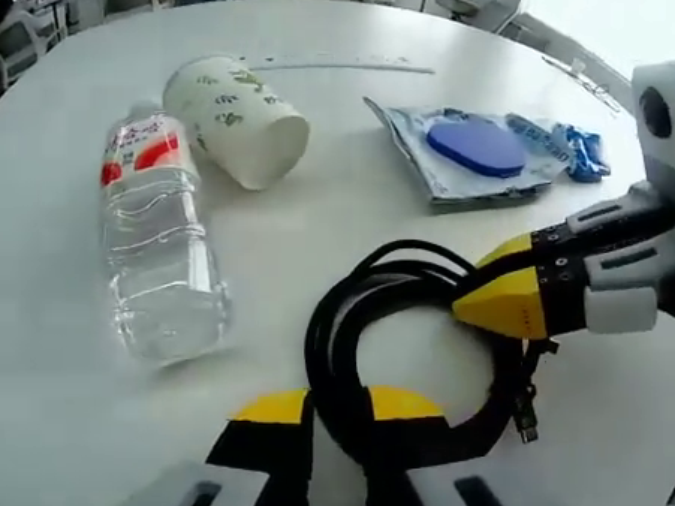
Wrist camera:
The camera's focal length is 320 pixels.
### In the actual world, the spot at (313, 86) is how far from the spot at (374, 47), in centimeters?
Approximately 21.0cm.

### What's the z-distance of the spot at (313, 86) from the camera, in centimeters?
I'd say 29.0cm.

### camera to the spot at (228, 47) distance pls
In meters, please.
Looks like 0.346m.

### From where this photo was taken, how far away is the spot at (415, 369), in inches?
Its depth is about 5.4in.

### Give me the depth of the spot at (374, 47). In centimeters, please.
Its depth is about 41.2cm.

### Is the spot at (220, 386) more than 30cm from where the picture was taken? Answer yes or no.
no

